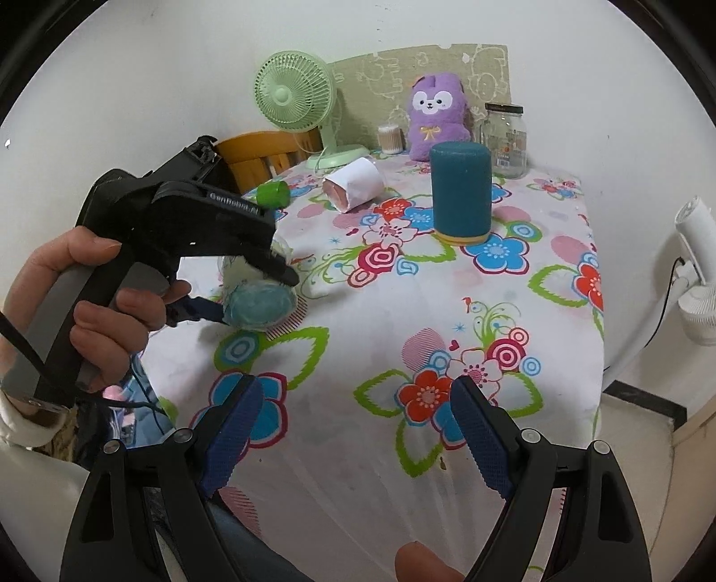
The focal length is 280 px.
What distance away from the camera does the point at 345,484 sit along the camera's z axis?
13.9 cm

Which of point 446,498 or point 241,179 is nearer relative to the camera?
point 446,498

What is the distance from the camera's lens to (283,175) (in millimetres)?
658

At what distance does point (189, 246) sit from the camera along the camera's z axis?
0.153 m

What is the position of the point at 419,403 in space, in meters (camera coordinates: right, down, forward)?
(0.041, 0.064, 0.170)

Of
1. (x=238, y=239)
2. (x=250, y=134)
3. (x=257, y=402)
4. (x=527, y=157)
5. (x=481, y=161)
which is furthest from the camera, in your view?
(x=250, y=134)

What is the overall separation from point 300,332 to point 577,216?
16.36 inches

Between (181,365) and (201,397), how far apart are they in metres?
0.057

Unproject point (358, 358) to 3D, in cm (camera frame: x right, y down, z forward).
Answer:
(0.2, 4.0, 20.6)

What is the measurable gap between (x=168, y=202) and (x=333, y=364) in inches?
6.31

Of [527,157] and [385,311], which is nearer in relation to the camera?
[385,311]

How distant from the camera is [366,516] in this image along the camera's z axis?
0.122 meters

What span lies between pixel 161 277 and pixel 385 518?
0.197 meters

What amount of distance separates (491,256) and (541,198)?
21.7 cm

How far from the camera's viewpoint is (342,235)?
13.63 inches

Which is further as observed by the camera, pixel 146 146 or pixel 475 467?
pixel 146 146

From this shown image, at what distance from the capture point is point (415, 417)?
0.163 m

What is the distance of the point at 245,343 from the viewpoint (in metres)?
0.240

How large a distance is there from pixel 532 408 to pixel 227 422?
17.5cm

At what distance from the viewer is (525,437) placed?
68 mm

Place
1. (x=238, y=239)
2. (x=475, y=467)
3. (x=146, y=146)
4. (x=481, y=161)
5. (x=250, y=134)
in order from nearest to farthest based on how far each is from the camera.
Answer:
(x=475, y=467)
(x=238, y=239)
(x=481, y=161)
(x=250, y=134)
(x=146, y=146)

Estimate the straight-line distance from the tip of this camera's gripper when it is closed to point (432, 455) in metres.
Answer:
0.070

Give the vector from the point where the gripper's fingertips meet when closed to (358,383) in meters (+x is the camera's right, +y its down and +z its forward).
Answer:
(0.000, 0.019, 0.061)

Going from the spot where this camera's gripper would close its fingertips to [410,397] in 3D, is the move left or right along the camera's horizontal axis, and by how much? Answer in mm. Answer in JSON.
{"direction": "right", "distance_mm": 35}

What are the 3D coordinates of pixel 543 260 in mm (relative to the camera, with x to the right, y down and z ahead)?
(201, -49, 244)

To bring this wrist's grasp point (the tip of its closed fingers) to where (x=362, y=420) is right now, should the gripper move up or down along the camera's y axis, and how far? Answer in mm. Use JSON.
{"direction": "down", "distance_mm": 38}

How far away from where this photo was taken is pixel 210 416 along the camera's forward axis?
0.265 feet
